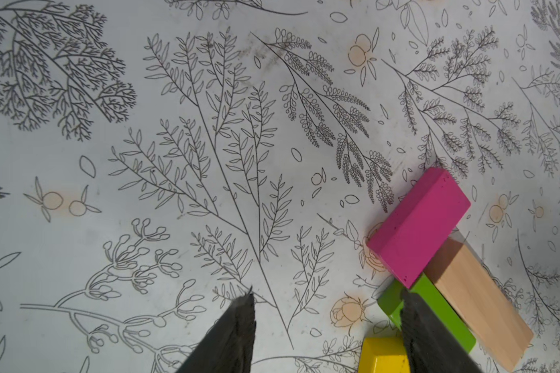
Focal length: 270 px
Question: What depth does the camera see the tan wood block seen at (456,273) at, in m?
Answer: That's 0.160 m.

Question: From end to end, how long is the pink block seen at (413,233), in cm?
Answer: Best guess, 6.1 cm.

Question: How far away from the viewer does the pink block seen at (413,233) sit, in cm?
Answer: It's about 15.1 cm away.

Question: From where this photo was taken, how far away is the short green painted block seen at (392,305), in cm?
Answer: 15.2 cm.

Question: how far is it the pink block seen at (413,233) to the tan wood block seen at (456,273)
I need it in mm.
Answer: My estimate is 40 mm.

